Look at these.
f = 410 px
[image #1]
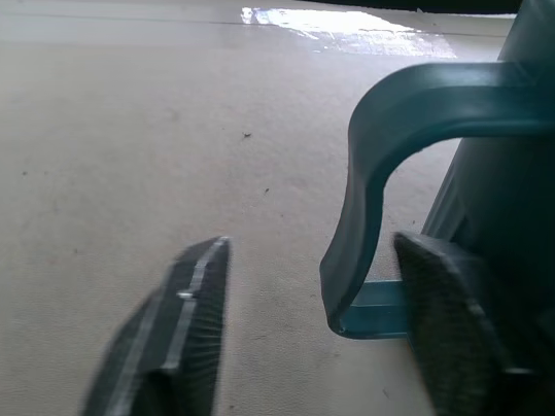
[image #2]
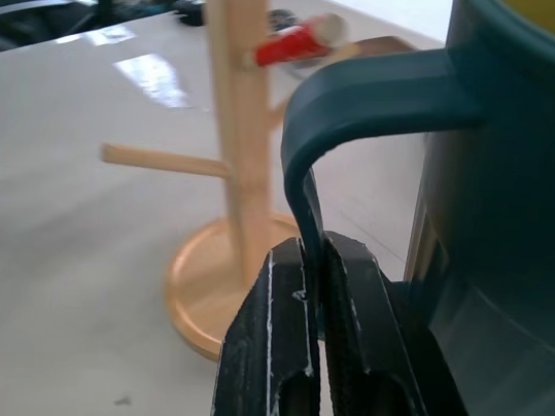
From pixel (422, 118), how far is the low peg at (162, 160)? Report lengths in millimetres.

139 millimetres

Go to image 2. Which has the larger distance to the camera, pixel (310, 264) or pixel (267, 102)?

pixel (267, 102)

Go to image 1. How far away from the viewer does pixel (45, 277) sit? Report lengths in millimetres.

123 millimetres

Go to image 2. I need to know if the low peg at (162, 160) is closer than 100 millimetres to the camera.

no

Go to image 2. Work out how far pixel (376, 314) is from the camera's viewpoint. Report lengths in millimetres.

67 millimetres

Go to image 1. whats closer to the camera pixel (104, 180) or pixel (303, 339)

pixel (303, 339)

